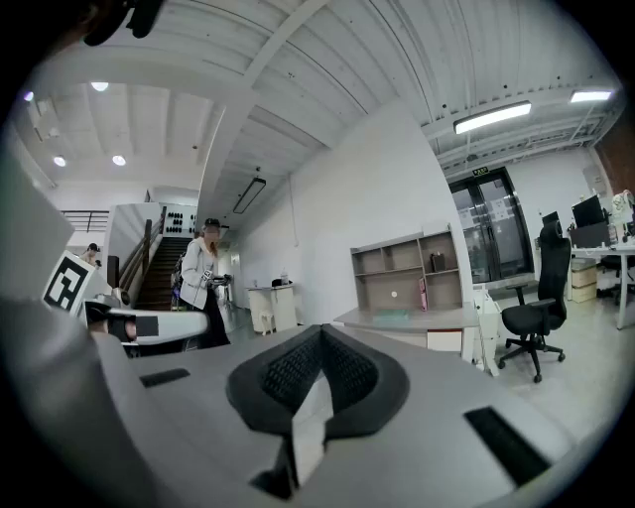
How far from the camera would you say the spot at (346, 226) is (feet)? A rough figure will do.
Approximately 5 feet.

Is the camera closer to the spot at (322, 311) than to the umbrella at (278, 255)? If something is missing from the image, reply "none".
none

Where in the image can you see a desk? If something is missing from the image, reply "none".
(407, 320)

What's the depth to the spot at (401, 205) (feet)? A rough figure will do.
Approximately 4 feet.

